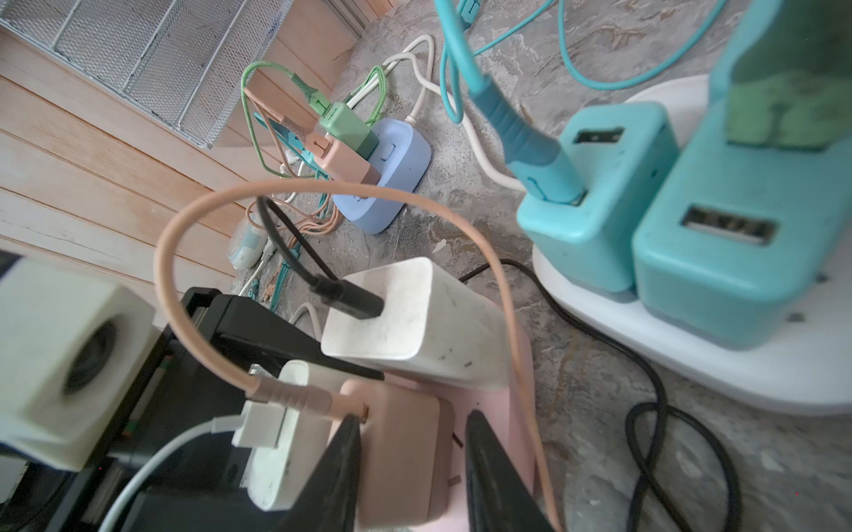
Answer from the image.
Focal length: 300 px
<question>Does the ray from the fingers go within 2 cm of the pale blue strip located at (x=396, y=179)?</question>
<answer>No.</answer>
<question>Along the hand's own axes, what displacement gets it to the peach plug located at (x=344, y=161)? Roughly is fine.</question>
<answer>5 cm to the left, 5 cm up, 18 cm forward.</answer>
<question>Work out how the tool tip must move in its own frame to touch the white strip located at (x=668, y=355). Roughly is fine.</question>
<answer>8 cm to the right, 2 cm up, 1 cm forward.</answer>
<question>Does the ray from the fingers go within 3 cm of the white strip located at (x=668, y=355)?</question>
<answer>No.</answer>
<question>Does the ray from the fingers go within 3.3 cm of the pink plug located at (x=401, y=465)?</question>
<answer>Yes.</answer>
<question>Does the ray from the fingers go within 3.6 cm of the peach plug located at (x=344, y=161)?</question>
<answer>No.</answer>
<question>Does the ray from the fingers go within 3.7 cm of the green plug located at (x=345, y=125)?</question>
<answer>No.</answer>
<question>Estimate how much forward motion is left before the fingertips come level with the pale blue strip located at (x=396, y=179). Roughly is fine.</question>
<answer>Approximately 19 cm.</answer>
